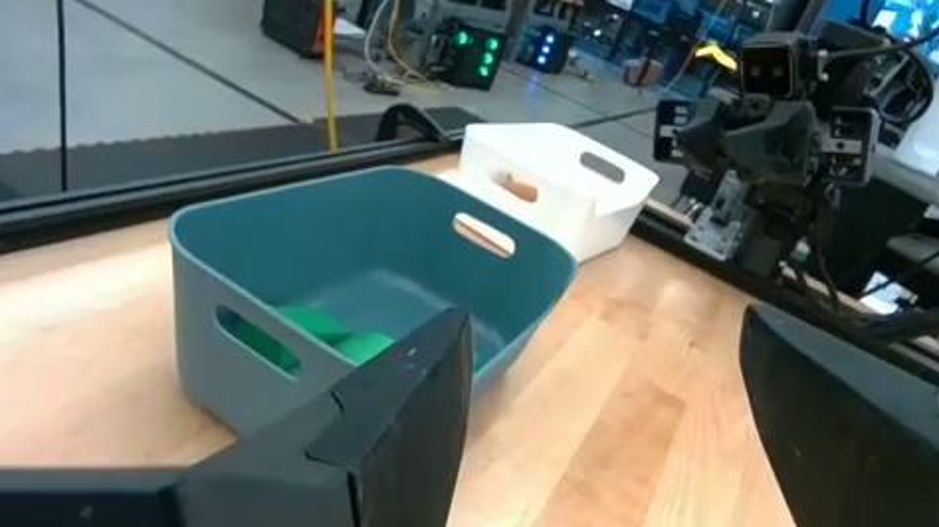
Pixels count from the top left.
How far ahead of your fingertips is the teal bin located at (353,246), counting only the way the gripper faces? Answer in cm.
28.7
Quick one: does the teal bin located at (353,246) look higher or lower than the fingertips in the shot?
Higher
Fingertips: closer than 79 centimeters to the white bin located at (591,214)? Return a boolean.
True
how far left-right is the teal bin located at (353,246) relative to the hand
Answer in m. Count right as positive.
-0.132
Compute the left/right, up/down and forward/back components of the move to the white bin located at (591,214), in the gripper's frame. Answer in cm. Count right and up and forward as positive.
[2.9, -11.3, 40.9]
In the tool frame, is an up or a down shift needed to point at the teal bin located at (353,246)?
down
